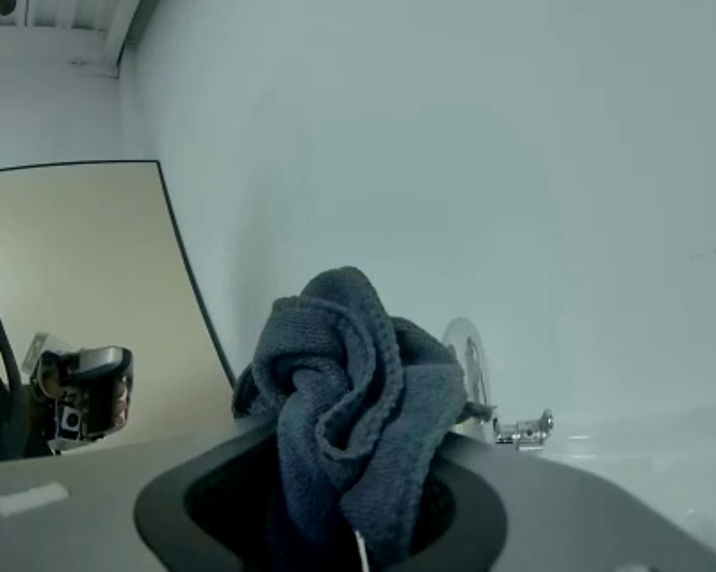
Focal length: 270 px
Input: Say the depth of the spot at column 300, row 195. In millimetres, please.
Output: roughly 513 mm
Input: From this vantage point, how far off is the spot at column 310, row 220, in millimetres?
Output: roughly 515 mm
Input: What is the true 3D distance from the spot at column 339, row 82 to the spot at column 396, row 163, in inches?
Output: roughly 7.5 in
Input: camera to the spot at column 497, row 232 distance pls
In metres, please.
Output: roughly 0.336 m
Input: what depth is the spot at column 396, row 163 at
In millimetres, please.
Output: roughly 391 mm
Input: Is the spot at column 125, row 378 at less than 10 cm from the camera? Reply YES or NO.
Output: NO
